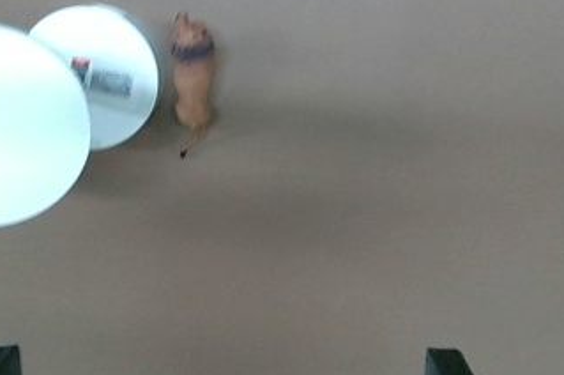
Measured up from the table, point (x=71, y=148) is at 0.21 meters.
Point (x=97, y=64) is 0.03 meters above the table.
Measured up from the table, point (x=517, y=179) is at 0.00 meters.
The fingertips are 0.44 meters off the table.
